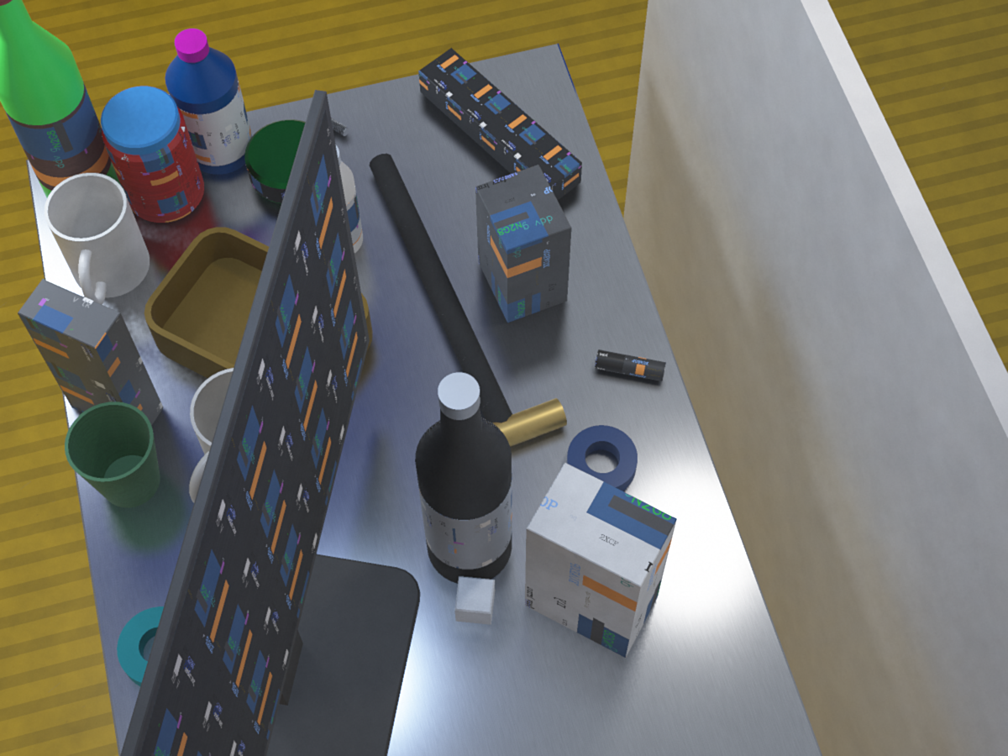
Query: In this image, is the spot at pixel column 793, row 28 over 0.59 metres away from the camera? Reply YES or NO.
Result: YES.
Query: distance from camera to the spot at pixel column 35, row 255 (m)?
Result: 2.48 metres.
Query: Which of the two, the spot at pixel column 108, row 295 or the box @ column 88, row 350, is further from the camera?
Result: The spot at pixel column 108, row 295.
